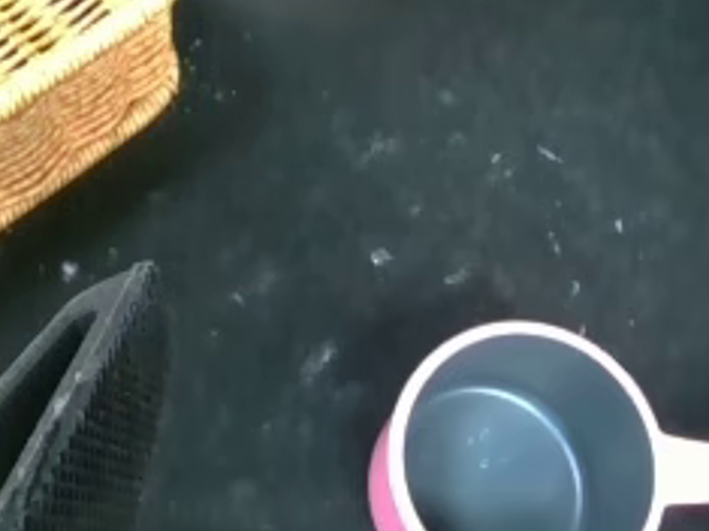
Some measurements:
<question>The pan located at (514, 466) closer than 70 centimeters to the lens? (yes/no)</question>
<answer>yes</answer>
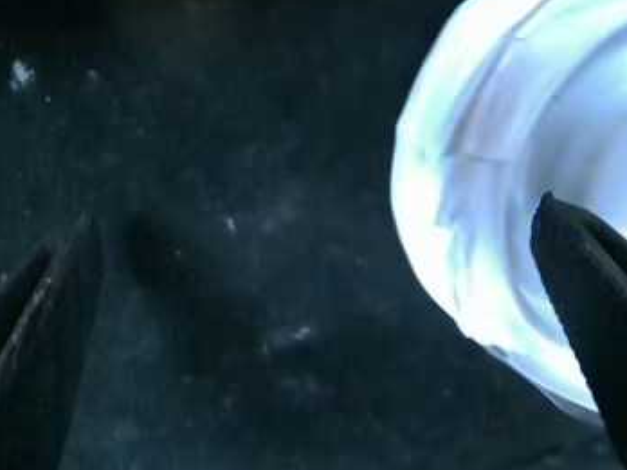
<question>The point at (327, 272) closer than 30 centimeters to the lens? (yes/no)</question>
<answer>yes</answer>
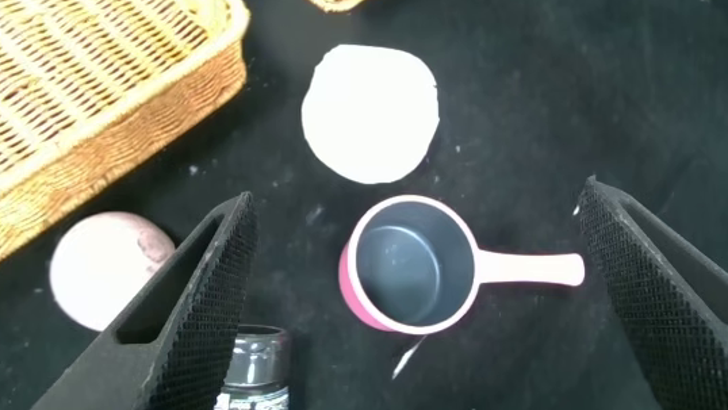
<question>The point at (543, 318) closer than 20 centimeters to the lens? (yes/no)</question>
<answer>no</answer>
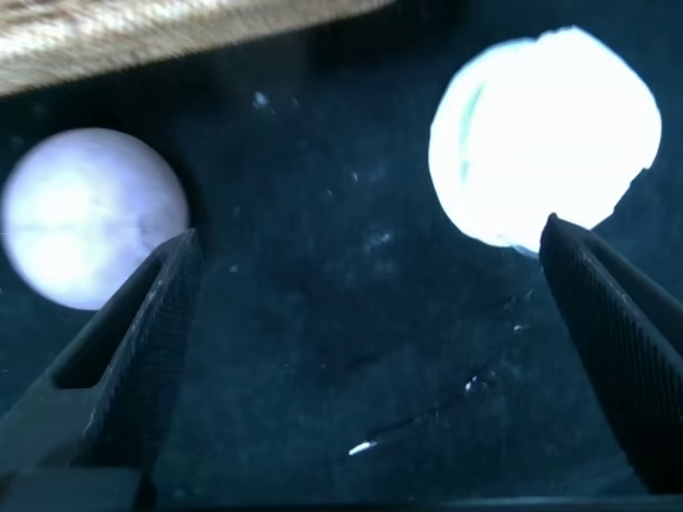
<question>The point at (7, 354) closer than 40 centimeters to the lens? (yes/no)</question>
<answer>yes</answer>
